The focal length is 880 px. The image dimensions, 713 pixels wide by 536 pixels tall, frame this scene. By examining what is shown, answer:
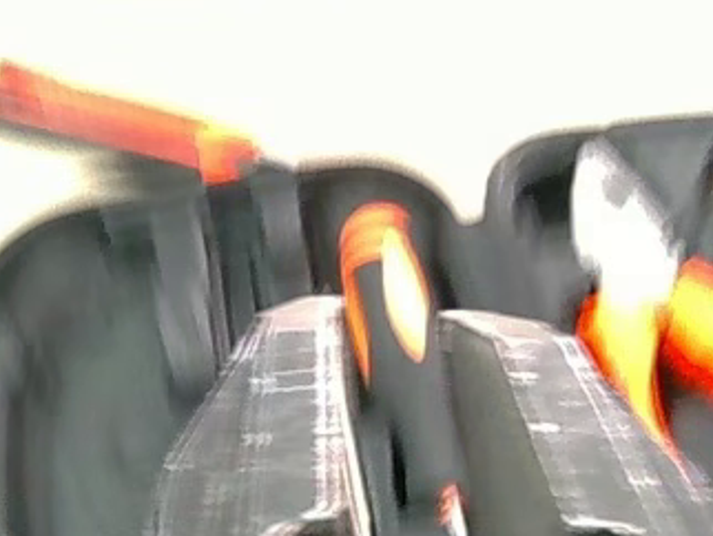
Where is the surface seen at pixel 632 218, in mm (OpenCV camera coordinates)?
(83, -15, 267)

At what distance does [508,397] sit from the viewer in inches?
3.06

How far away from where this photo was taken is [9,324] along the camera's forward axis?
0.243 meters

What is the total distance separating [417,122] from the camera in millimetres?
329

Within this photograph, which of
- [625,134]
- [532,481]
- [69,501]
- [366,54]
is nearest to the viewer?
[532,481]

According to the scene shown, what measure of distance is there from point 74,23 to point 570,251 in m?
0.228

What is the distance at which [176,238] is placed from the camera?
10.13 inches

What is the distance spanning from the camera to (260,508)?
0.064 metres

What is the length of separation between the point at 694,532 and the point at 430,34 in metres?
0.318

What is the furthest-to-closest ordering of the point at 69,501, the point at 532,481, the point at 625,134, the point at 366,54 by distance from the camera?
the point at 366,54 → the point at 625,134 → the point at 69,501 → the point at 532,481

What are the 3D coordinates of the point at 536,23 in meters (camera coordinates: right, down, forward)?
(0.074, -0.100, 0.367)

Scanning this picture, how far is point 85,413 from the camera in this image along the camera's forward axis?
0.241 meters

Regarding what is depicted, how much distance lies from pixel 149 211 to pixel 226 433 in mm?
199

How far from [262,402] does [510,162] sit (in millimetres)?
209

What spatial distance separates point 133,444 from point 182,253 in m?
0.056

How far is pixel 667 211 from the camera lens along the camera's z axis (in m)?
0.269

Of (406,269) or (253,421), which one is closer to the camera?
(253,421)

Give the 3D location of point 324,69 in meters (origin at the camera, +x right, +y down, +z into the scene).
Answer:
(-0.012, -0.077, 0.347)

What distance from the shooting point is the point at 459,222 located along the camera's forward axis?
261 millimetres

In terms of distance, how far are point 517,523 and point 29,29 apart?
0.346 m

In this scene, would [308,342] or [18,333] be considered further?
[18,333]

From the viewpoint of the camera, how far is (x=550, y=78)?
13.59 inches

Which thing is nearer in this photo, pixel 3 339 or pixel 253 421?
pixel 253 421
